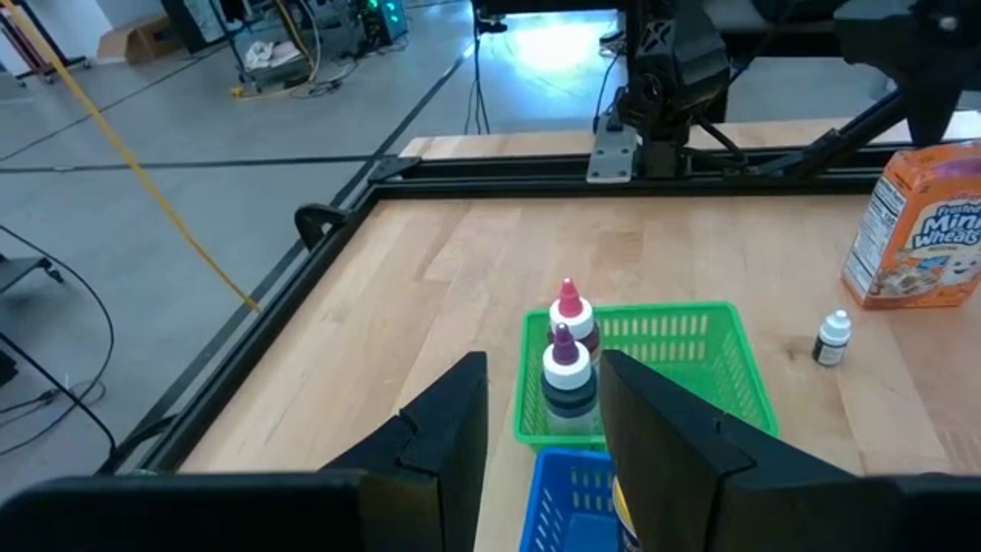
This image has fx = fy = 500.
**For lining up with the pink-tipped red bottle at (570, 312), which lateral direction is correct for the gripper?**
right

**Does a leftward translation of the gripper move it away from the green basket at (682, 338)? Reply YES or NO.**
YES

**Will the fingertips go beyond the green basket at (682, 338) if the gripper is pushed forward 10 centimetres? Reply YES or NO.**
NO

